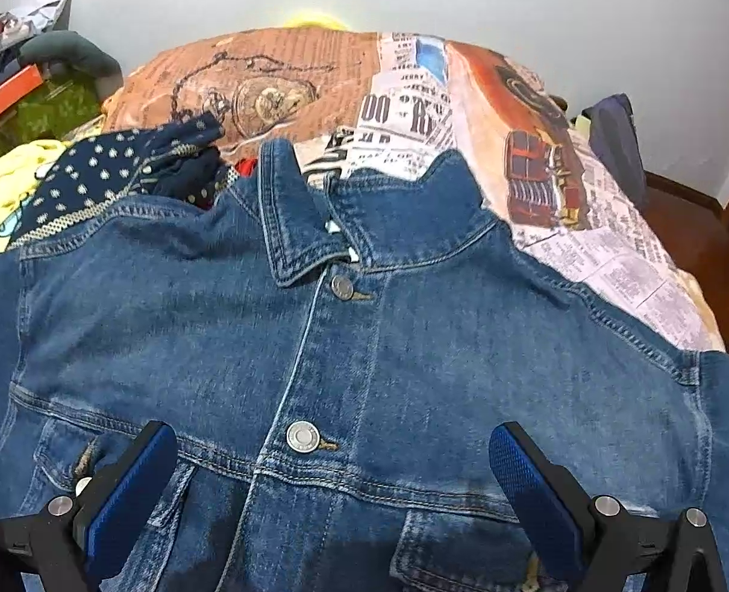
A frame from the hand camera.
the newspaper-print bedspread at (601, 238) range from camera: 30.9 cm
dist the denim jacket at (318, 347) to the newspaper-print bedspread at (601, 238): 29.2 cm
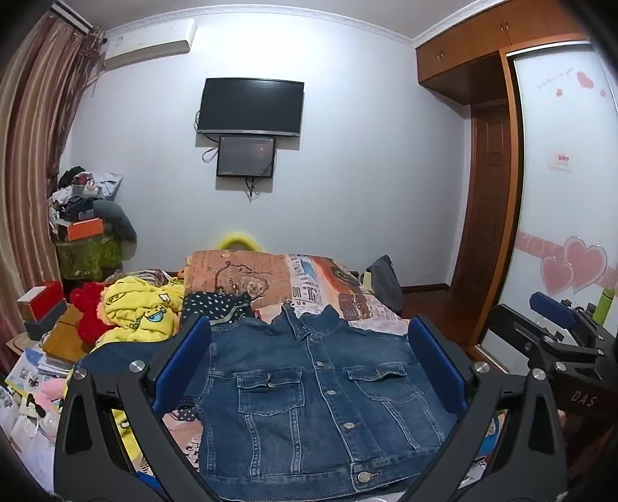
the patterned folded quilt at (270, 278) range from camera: 95.8 cm
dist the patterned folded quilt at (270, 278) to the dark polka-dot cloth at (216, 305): 36.0 cm
